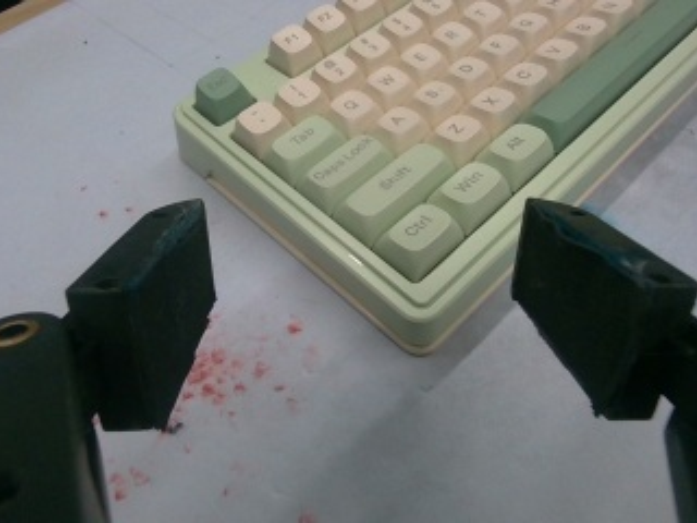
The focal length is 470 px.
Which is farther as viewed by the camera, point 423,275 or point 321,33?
point 321,33

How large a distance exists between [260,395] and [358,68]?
0.416ft

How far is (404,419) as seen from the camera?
0.138m

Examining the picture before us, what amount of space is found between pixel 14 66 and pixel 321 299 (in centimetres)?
28.1

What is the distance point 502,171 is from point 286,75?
9.9 cm

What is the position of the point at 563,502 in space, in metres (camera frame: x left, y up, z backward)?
(-0.054, -0.061, -0.120)

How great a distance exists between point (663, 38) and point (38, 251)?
0.263 m

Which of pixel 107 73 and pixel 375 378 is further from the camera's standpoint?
pixel 107 73

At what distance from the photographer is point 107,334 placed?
2.90 inches

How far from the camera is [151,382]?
7.8 cm

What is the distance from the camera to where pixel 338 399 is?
0.471ft

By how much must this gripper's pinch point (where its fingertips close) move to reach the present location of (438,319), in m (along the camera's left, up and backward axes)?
(-0.023, -0.021, -0.030)

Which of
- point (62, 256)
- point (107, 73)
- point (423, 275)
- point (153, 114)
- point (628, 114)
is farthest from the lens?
point (107, 73)

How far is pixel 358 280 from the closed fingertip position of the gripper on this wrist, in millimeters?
38

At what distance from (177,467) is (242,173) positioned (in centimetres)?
9.9

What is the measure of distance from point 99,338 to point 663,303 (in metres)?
0.089

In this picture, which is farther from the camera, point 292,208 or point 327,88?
point 327,88

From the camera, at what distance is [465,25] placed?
0.197m

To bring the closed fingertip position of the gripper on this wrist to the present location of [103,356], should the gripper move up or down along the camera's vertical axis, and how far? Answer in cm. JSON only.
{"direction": "down", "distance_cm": 2.0}

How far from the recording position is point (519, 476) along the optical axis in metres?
0.125

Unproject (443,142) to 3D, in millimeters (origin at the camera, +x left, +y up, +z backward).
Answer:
(-32, 40, -160)

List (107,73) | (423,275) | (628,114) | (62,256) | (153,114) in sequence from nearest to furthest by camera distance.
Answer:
(423,275) → (628,114) → (62,256) → (153,114) → (107,73)

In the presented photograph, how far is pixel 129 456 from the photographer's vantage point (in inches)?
5.56

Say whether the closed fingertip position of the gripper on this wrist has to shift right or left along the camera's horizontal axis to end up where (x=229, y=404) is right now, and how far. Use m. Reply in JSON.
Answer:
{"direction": "left", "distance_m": 0.040}

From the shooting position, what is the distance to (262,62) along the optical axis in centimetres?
20.3

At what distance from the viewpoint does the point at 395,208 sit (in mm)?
147

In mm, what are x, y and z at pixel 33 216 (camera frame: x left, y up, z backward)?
(143, 20, -211)
